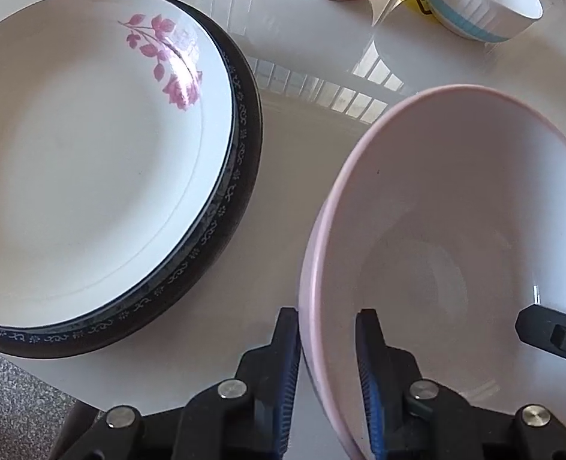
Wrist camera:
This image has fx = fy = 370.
Does the gap between the lens and the spot at pixel (x=429, y=224) exceed 31 centimetres? Reply YES or NO.
=> NO
Please tell me the depth of the spot at pixel (x=554, y=393) as seen from the camera. (in cm) A rough figure will do.
=> 13 centimetres
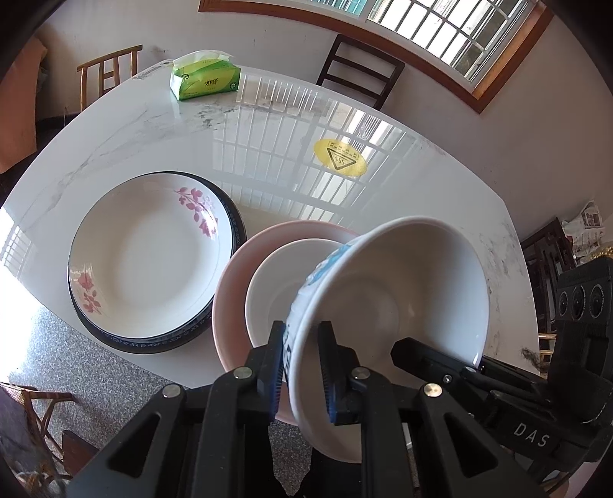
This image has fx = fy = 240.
Does the gap between the lens and the spot at pixel (x=422, y=365) exceed 5.4 centimetres? Reply YES or NO.
=> YES
Please tell me the depth of the spot at pixel (x=139, y=325) as seen from the camera. (in cm) A rough figure will do.
=> 15 centimetres
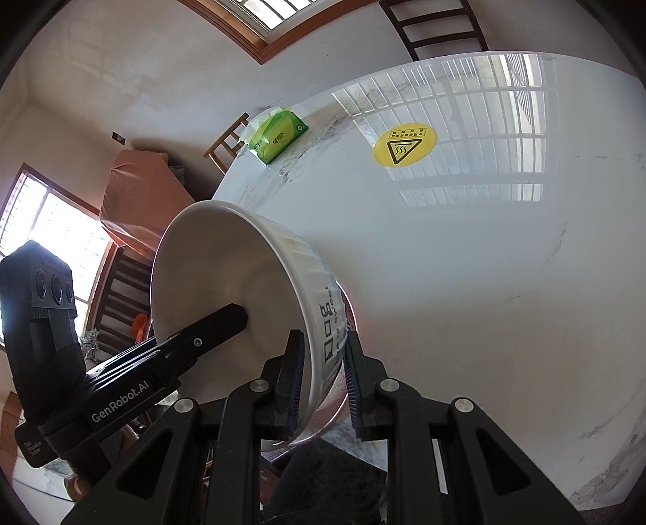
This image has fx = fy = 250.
Does the gap between the lens and the spot at pixel (x=191, y=141) exceed 70 centimetres? Reply YES or NO.
=> YES
Please tell me the depth of the spot at pixel (x=122, y=337) as seen from the camera. (in cm) A rough figure will do.
=> 200 centimetres
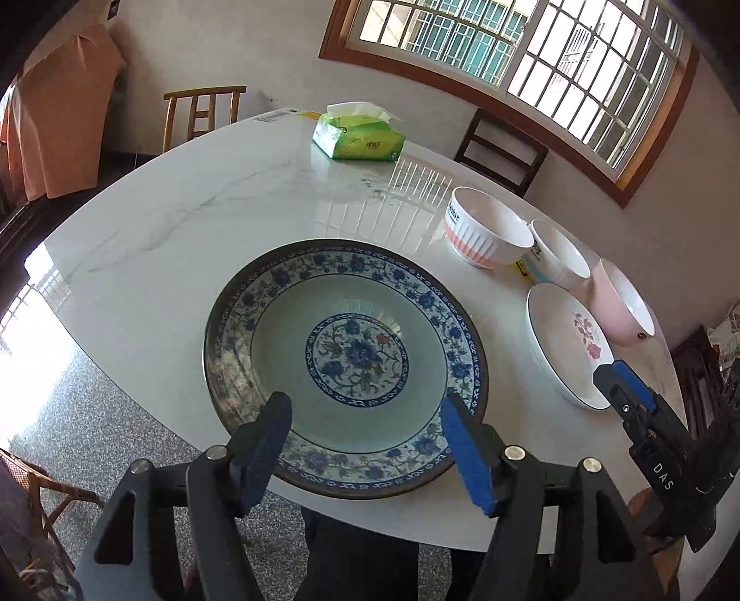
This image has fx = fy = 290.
Does the gap between the lens and the spot at pixel (x=454, y=84) exceed 30 centimetres? Reply YES or NO.
=> YES
Please tell me the depth of the spot at pixel (x=498, y=385) as seen from the camera. (in cm) A rough figure will do.
=> 21 centimetres
